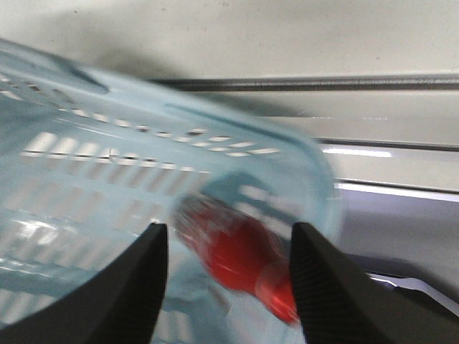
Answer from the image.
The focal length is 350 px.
Input: Report the horizontal and vertical correction that brings the gripper in line with the coke at (239,258).
Output: 1 cm right, 6 cm down
Input: Quick check: fingertips to the coke at (239,258), along the approach axis, how far?
Output: 8 cm
Input: fingertips—the light blue basket at (86,165) distance?
Output: 26 cm
